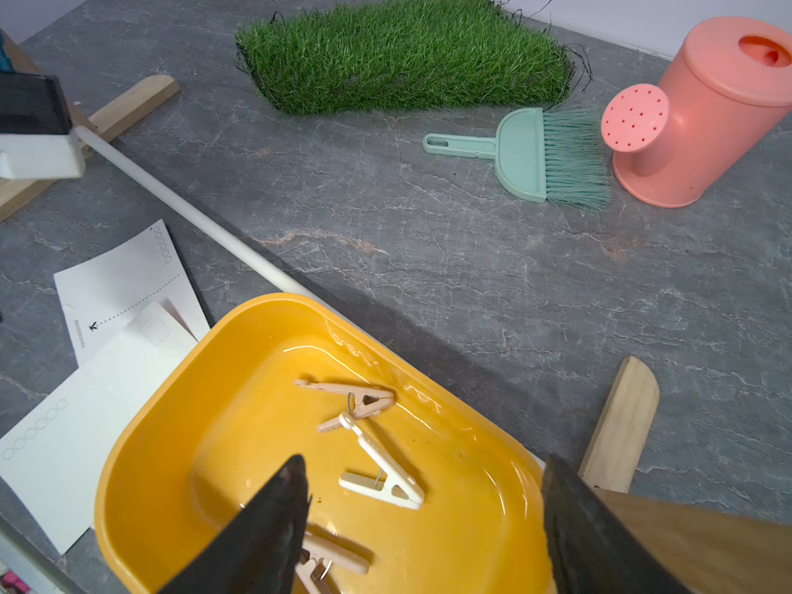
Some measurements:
Self-check: in my camera frame, up or down to aim at the white clothespin @ [397, 490]?
down
Is the gripper to the left of the pale clothespin @ [370, 398] in the image? (yes/no)
no
Quick check: fingertips to the white clothespin @ [397, 490], along the approach axis, how far (centimetres)? Round it. Digits only.
9
What's the camera depth reading for the pale clothespin @ [370, 398] (centimetres)? Round it. Digits only.
26
How far must the jaws travel forward to reach the level of the yellow tray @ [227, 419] (centimetres)? Round it. Digits only.
12
Should the end effector go left or right so it's aligned with the yellow tray?
left
With respect to the gripper, is the white clothespin @ [397, 490] located on the left or on the right?
left
